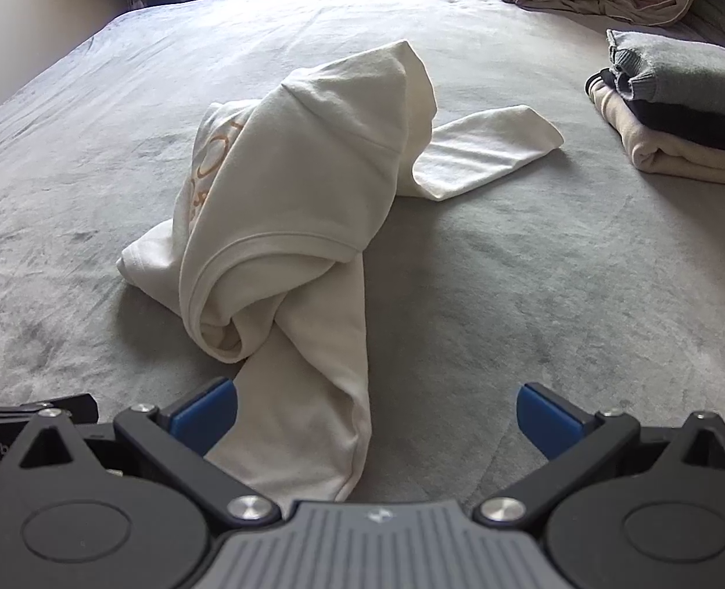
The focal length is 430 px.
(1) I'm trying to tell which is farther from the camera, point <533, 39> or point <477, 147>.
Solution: point <533, 39>
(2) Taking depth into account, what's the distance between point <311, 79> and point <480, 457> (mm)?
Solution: 252 mm
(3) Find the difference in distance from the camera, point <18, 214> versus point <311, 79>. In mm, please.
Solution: 145 mm
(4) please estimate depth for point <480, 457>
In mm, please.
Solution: 199 mm
